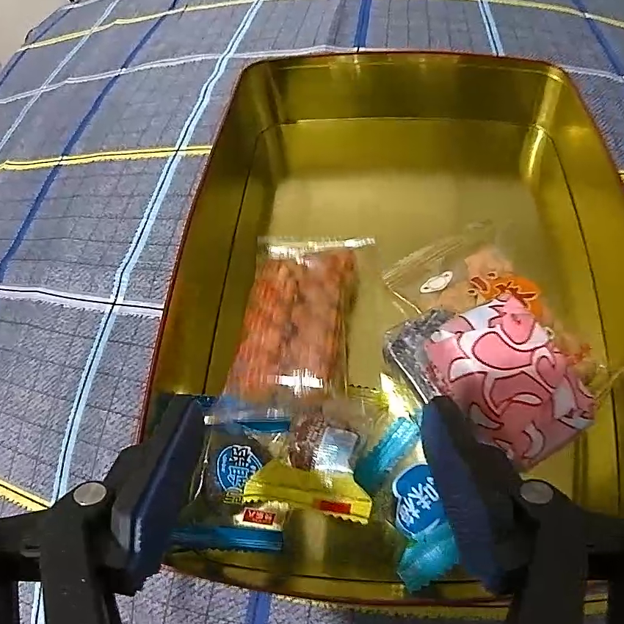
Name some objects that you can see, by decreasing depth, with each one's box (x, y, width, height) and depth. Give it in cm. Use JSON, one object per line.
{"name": "clear orange snack packet", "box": [383, 222, 169, 102], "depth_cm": 17.9}
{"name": "clear orange snack packet", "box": [225, 238, 149, 164], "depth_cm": 17.0}
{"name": "blue white snack packet", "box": [171, 399, 119, 153], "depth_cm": 15.3}
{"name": "blue white snack packet", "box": [354, 409, 106, 183], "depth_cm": 13.8}
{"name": "yellow snack packet", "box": [243, 459, 128, 64], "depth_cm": 13.0}
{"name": "pink snack packet", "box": [424, 294, 174, 174], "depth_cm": 10.8}

